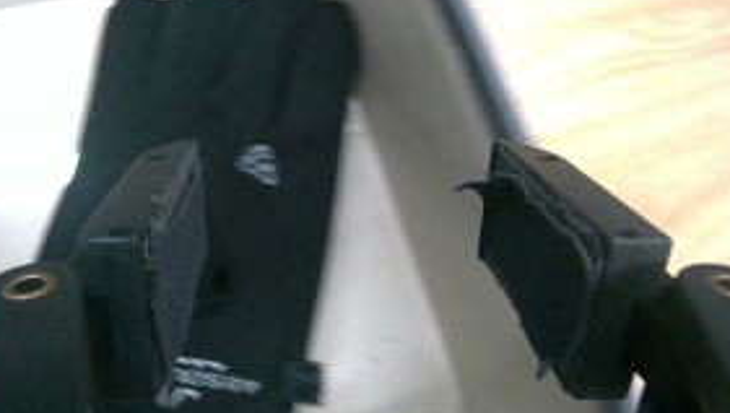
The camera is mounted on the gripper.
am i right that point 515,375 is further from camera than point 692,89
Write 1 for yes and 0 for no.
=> 0
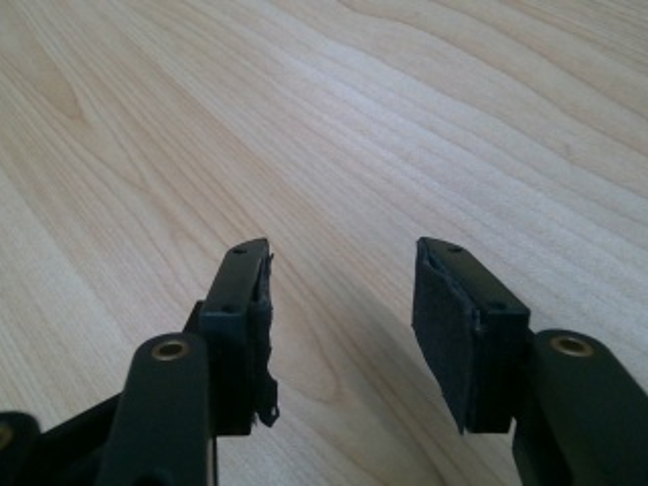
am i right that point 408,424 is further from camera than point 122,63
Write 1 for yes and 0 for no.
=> 0
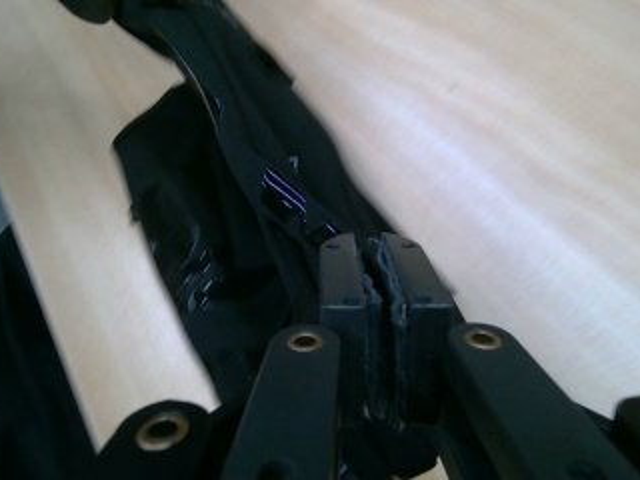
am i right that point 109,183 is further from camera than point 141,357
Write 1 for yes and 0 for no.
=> 1
